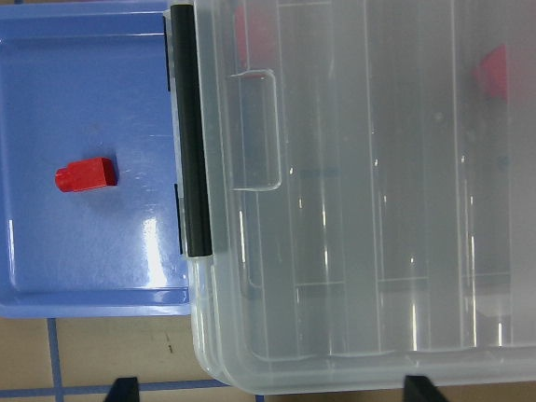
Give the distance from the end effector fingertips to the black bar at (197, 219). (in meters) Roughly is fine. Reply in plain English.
From the end effector fingertips to the black bar at (197, 219) it is 0.17 meters.

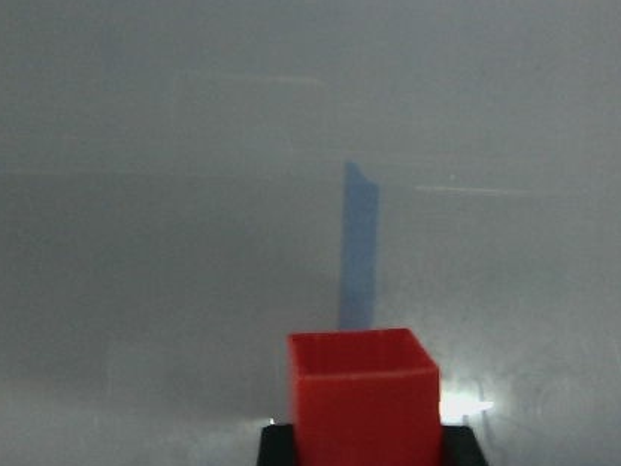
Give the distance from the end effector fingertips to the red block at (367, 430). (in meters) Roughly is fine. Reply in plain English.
From the end effector fingertips to the red block at (367, 430) it is 0.02 meters.

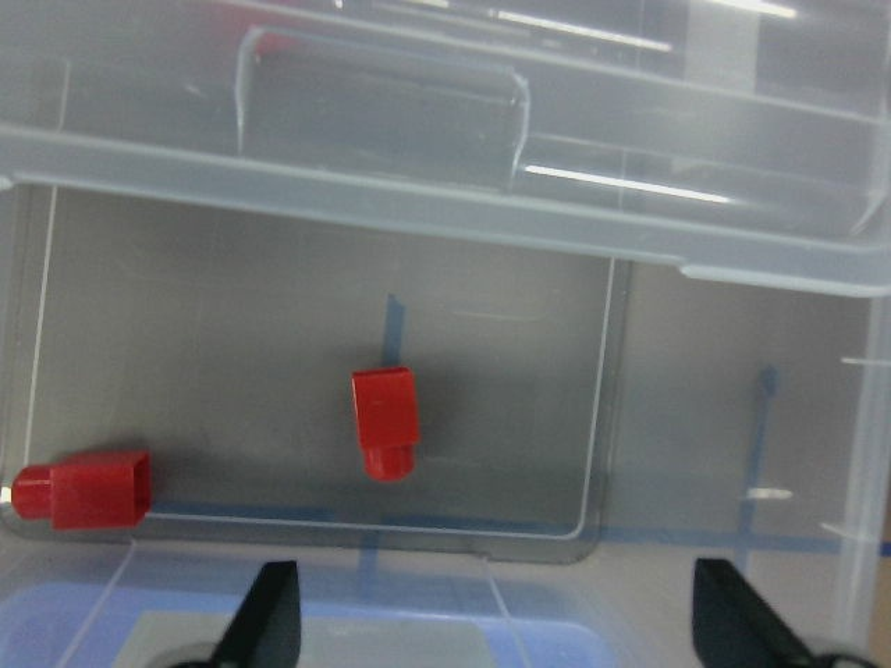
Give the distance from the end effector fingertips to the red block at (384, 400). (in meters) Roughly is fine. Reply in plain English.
From the end effector fingertips to the red block at (384, 400) it is 0.18 meters.

